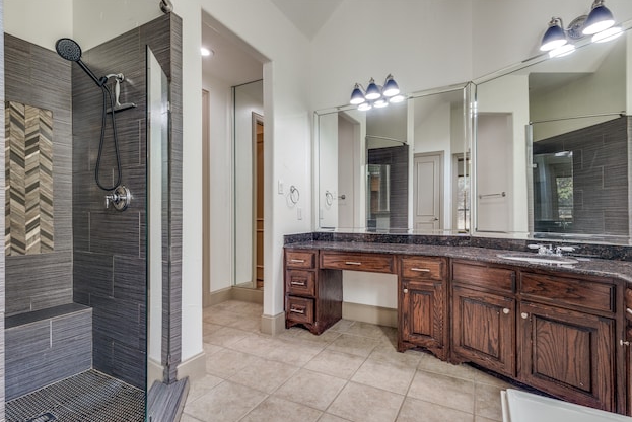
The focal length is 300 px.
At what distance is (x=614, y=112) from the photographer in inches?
72.5

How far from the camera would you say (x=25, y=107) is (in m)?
1.95

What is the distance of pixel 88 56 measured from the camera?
81.3 inches

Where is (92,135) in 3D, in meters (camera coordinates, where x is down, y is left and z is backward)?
(-0.50, 1.48, -2.02)

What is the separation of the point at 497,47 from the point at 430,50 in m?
0.52

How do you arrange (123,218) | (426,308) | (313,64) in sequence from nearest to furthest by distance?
1. (123,218)
2. (426,308)
3. (313,64)

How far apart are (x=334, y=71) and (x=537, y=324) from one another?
2.72 meters

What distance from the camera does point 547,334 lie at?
1668 millimetres

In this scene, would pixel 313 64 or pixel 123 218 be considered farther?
pixel 313 64

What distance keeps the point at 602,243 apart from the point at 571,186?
0.40 m

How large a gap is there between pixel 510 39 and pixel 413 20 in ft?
2.75

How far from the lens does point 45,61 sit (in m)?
2.02

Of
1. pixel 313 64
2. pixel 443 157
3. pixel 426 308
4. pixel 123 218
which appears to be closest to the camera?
pixel 123 218

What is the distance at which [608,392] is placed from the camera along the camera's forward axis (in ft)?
4.73

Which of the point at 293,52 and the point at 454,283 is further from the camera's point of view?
the point at 293,52

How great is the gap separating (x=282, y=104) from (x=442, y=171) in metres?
1.55

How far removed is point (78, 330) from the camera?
6.42ft

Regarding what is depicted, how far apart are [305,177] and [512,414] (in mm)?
2711

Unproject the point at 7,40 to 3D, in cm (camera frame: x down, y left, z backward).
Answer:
(-104, 188, -187)

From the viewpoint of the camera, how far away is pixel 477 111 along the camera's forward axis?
8.10 ft

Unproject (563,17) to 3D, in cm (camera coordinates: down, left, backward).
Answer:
(-132, -169, -206)

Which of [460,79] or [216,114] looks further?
[216,114]

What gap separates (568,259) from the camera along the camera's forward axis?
1823mm
